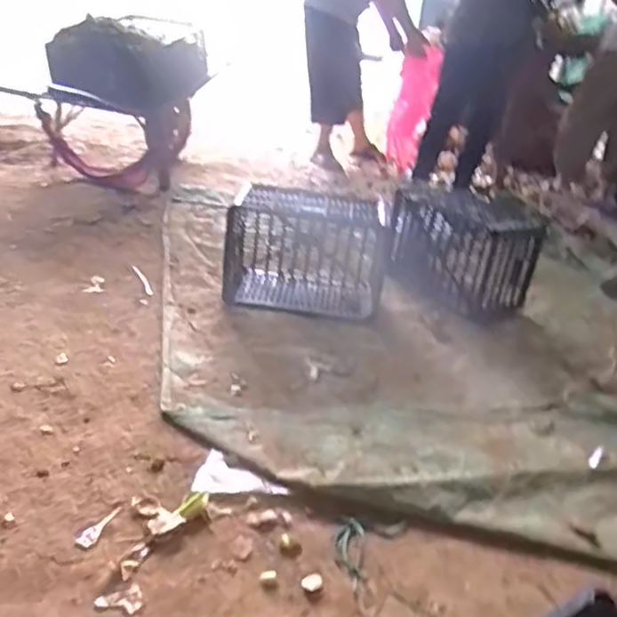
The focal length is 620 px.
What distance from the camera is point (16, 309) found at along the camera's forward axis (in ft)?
5.422

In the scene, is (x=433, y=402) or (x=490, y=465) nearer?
(x=490, y=465)

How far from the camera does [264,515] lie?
106.2 cm

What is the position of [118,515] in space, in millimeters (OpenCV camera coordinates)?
(-314, 341, 1027)

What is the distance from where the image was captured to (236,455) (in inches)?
46.65

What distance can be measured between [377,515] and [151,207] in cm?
184.9

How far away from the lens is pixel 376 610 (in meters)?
0.907

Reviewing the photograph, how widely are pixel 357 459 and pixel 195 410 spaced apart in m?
0.354

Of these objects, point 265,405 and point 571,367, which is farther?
point 571,367

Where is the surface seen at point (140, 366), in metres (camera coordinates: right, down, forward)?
(-0.394, 0.136, 1.456)

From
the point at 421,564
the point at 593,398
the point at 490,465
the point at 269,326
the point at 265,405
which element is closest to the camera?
the point at 421,564

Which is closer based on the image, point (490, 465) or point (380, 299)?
point (490, 465)

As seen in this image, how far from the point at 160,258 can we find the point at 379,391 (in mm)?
1005

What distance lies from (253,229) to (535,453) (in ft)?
3.750

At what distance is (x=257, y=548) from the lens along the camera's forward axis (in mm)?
995

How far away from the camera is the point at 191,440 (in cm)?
121.8

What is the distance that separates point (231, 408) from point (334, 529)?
0.383 m

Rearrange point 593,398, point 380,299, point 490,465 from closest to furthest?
point 490,465 → point 593,398 → point 380,299

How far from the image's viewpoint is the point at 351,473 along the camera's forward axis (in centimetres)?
115.6

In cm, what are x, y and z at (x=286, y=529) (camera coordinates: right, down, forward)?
(-3.6, 37.0, 104.0)

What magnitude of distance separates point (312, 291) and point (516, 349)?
63.2cm

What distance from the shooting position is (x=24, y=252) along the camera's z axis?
2.013 metres

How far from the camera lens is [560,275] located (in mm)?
2396
